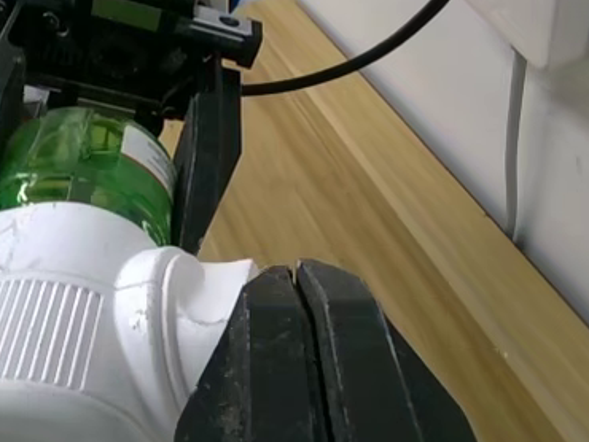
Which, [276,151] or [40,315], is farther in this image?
[276,151]

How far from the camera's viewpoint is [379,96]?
58.6 centimetres

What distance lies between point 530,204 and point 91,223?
1.228ft

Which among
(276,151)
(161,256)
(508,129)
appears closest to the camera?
(161,256)

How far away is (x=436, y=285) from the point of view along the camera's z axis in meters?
0.45

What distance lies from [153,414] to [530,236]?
403mm

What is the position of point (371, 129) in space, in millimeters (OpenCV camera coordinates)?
(70, -82, 565)

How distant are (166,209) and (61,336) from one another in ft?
0.22

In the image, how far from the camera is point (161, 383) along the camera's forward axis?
8.5 cm

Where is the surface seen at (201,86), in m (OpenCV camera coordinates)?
(-0.026, -0.038, 0.174)

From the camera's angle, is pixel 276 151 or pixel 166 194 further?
pixel 276 151

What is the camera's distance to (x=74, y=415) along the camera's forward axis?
0.264 feet

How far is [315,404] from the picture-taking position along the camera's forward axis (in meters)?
0.06

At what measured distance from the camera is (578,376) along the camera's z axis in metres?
0.39

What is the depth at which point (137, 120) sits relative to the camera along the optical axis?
0.18 m

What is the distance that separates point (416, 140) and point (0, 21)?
1.406 ft

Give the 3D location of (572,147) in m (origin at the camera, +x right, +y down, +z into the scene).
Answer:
(0.153, -0.041, 0.351)

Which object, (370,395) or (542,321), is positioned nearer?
(370,395)

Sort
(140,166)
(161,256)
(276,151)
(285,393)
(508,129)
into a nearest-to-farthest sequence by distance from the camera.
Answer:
(285,393), (161,256), (140,166), (508,129), (276,151)

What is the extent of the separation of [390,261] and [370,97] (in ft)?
0.63

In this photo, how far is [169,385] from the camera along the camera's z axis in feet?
0.28

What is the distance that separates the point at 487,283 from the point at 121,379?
391 mm

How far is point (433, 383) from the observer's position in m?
0.07
